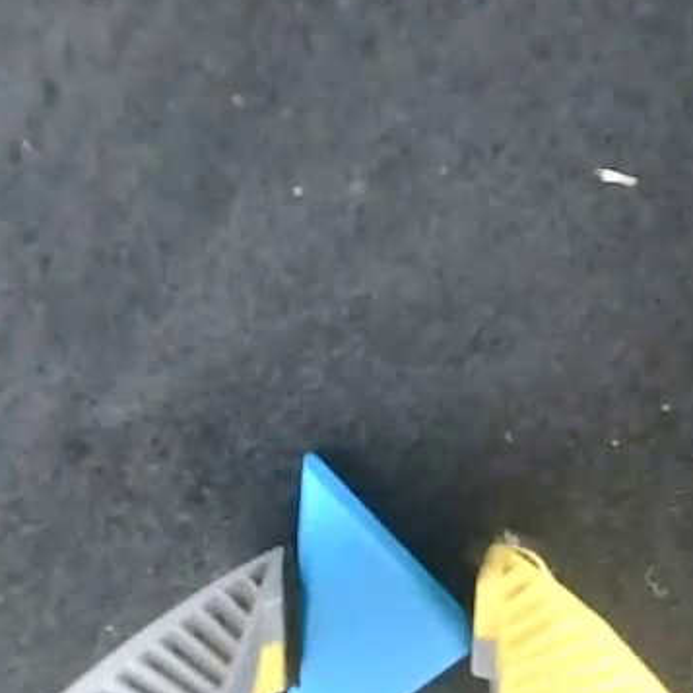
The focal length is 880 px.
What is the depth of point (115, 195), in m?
0.096
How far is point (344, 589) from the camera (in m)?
0.109
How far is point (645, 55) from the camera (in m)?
0.093
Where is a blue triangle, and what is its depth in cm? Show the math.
Pixel: (362, 614)
Edge pixels: (300, 615), (468, 626)
Apparent span = √((468 - 300)² + (626 - 615)²) = 168 px
Real span ≈ 2.1 cm
Distance from the camera = focal length · real span / apparent span = 880 · 2.1 / 168 = 11.0 cm
